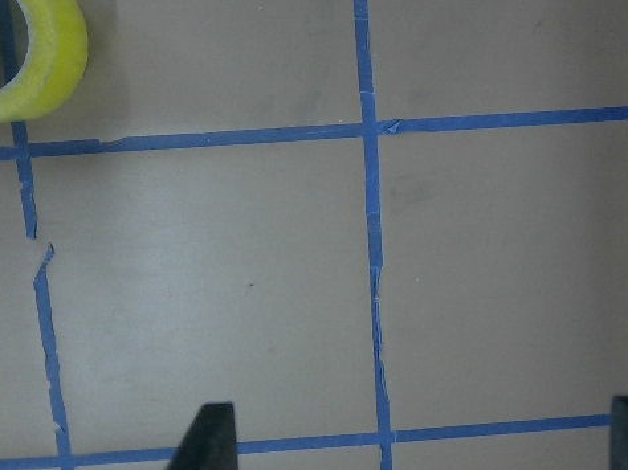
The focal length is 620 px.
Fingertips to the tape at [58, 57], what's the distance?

Close to 13.1 inches.

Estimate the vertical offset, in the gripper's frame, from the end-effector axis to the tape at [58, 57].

Move the gripper 4.5 inches up.

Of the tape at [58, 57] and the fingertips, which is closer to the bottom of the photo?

The fingertips are nearer the bottom of the photo than the tape at [58, 57].

